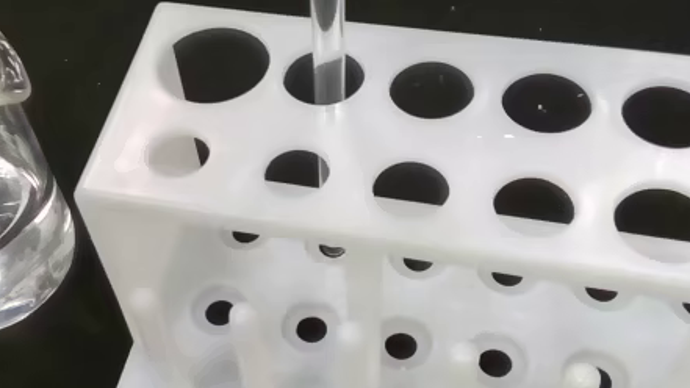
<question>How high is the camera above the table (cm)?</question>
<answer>About 27.4 cm</answer>
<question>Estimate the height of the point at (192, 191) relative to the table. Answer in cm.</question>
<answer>About 8.8 cm</answer>
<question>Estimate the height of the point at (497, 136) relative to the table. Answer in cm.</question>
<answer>About 8.8 cm</answer>
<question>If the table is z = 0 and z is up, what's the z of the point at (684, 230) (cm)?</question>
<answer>About 0.0 cm</answer>
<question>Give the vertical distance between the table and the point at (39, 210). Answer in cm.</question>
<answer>About 3.4 cm</answer>
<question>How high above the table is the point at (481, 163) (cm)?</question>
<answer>About 8.8 cm</answer>
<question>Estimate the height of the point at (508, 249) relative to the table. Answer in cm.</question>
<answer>About 8.8 cm</answer>
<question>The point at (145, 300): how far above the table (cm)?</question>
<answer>About 7.0 cm</answer>
